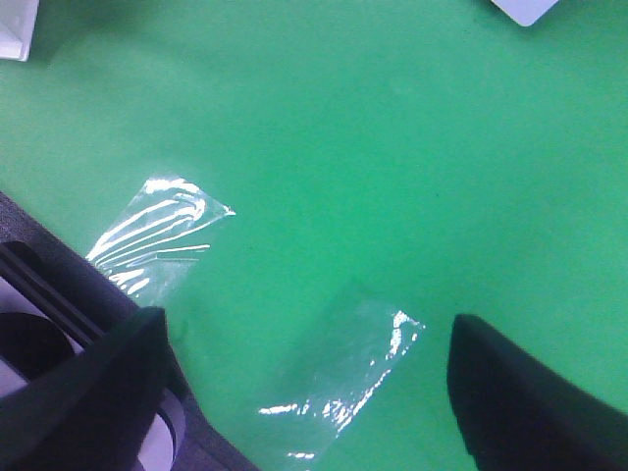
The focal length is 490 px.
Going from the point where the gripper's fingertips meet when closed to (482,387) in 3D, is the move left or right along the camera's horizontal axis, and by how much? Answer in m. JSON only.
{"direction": "right", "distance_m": 0.035}

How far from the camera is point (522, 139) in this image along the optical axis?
1.121ft

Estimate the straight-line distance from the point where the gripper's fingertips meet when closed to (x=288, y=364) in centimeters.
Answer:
20.0

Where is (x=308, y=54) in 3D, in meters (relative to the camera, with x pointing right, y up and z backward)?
(-0.004, 0.110, -0.330)

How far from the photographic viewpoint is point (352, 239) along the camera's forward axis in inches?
12.64

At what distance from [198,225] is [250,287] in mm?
52

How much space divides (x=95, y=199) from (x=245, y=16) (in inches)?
6.05

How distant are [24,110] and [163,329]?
10.26 inches

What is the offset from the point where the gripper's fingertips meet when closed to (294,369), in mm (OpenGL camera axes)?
(-13, -64, -189)

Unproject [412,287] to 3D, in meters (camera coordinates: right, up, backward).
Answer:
(0.064, -0.046, -0.323)

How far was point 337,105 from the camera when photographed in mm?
328

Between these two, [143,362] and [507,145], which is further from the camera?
[507,145]

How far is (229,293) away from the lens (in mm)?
311

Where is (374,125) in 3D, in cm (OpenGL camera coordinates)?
(4.0, 6.2, -33.0)

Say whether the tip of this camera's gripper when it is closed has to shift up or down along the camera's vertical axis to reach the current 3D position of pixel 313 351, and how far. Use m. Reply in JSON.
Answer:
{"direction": "down", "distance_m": 0.054}

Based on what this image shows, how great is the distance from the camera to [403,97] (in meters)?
0.335

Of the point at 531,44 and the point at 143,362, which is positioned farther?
the point at 531,44

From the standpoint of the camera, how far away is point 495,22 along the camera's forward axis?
13.71 inches

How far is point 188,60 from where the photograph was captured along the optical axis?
321 mm

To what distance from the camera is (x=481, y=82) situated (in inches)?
13.48

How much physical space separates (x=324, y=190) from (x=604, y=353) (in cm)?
21.9

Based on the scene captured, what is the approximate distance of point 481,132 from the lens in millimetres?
339

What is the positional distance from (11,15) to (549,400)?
34.2 centimetres

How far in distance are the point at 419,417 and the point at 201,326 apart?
150 mm
